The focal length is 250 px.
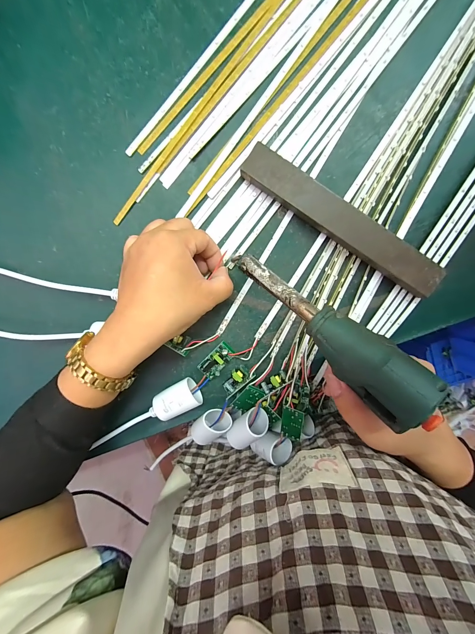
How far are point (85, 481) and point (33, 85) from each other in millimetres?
886

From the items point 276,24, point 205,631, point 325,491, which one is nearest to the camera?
point 205,631

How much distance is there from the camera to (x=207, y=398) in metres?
0.27

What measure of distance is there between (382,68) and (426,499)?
14.00 inches

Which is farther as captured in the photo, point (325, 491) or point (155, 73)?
point (155, 73)

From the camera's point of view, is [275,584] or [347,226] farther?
[347,226]

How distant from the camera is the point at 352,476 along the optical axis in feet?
0.65

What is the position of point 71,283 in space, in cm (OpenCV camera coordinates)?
(-17.2, -3.5, 26.2)

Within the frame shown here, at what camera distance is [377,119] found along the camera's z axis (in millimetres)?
233

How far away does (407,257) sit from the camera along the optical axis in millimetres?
226

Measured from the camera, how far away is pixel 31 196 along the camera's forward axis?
249mm

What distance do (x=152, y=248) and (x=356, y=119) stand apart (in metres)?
0.22

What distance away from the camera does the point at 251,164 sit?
225 millimetres

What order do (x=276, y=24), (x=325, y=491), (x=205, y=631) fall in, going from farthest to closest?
(x=276, y=24) → (x=325, y=491) → (x=205, y=631)

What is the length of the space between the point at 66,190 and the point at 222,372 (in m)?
0.24

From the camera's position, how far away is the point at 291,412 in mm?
240

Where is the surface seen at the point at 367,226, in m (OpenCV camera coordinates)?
(0.115, -0.080, 0.223)

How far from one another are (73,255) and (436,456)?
0.38m

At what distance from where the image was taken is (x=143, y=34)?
0.745ft

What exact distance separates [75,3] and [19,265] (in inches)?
9.47

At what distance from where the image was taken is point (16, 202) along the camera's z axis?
0.25 metres

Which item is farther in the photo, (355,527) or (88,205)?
(88,205)

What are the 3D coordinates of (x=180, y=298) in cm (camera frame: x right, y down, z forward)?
(-4.3, -1.4, 19.0)
